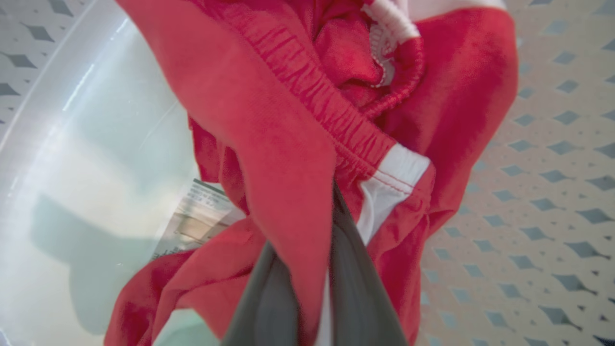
Point 91,44 and the label sticker at pixel 202,216: distance?

The distance separating point 91,44 and the label sticker at pixel 202,216 is roughly 9.0 centimetres.

How far off is point 109,209 from whoever took this picture?

The z-distance from the camera to point 109,209 is 11.1 centimetres.

How far does the camera sit from the label sticker at pixel 202,216?

The picture puts the label sticker at pixel 202,216 at a depth of 12.3 centimetres.

Tell me the distance from the viewpoint to point 370,70.

The picture puts point 370,70 at a depth of 10.1 centimetres.

Measure how far point 370,70 and point 93,129 are from each other.

The segment joining point 370,70 and point 93,129 has a length of 12.8 centimetres.

How far would I have to move to get from point 109,209 to point 167,113 in a straight line?

The vector from point 109,209 to point 167,113 has a length of 5.5 centimetres.

